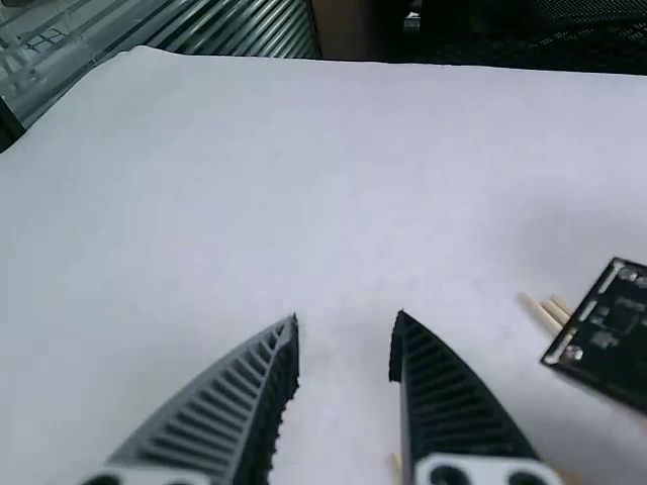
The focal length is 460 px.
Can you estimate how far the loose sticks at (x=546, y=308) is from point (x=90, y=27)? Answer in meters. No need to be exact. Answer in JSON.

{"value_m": 0.65}

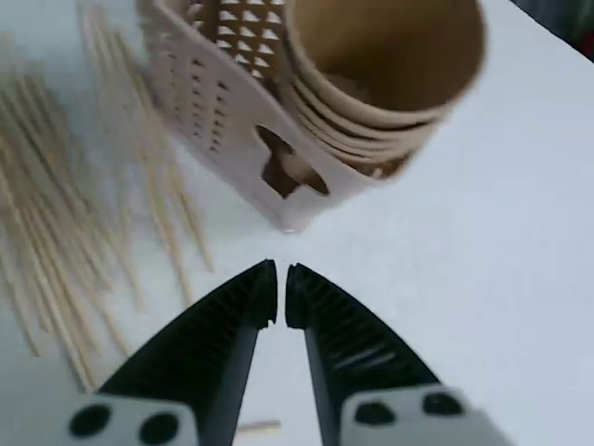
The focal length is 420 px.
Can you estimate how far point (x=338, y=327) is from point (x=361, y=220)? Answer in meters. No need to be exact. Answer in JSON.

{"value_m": 0.24}

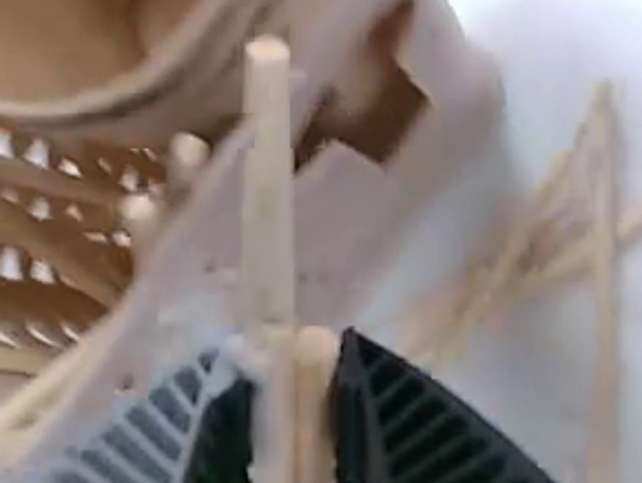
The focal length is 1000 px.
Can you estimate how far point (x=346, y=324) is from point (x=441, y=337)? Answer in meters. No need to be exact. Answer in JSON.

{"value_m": 0.03}

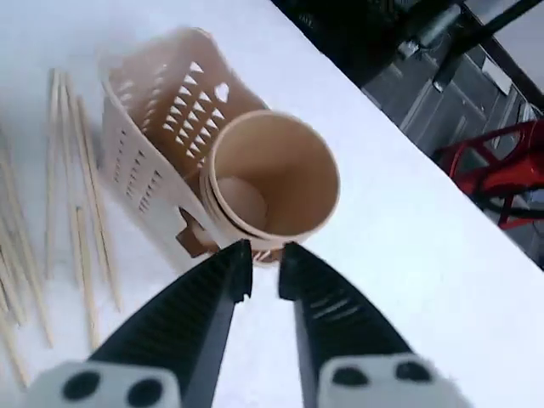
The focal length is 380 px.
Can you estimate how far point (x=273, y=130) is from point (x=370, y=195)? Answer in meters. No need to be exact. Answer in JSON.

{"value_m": 0.27}

